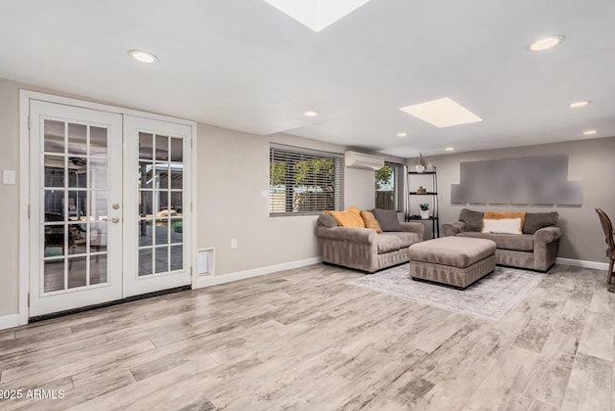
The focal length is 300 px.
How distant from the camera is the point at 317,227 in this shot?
16.7ft

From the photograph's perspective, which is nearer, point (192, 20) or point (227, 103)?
point (192, 20)

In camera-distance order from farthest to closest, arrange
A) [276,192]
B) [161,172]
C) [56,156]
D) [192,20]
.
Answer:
[276,192]
[161,172]
[56,156]
[192,20]

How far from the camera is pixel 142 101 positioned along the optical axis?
3035 millimetres

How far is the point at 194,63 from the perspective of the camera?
2.18 m

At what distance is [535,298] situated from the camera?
131 inches

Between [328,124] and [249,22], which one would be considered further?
[328,124]

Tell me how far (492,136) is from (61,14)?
5271 mm

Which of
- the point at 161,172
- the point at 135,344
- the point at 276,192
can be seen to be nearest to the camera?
the point at 135,344

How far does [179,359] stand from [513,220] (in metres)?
5.47

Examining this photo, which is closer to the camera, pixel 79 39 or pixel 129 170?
pixel 79 39

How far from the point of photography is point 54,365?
2012 mm

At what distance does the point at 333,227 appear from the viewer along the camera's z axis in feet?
15.9

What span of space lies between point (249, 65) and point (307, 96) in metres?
0.77

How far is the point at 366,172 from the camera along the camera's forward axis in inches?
240

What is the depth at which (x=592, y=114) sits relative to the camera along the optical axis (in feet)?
11.5

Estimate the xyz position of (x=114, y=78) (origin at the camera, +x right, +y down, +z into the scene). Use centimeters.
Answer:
(-158, -104, 249)

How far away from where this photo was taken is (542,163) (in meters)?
5.33

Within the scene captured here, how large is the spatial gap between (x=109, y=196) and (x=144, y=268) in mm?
862

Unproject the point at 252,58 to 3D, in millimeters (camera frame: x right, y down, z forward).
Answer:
(-378, -1016, 2099)

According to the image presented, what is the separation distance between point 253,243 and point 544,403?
3.42 m

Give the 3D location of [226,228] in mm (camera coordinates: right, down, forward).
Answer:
(-1075, 303, 4042)

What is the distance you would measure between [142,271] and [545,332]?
12.7 ft
